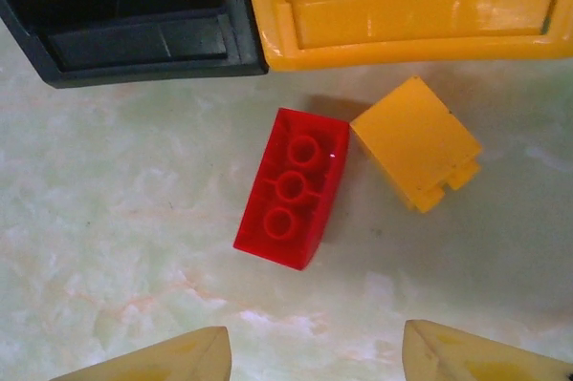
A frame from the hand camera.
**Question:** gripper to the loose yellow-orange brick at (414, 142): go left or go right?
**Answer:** right

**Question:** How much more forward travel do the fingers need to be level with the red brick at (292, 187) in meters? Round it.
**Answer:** 0.08 m

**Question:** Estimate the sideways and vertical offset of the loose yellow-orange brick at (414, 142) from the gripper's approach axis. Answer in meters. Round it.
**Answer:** 0.04 m to the right / 0.03 m up

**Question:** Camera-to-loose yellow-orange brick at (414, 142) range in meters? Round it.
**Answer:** 0.14 m

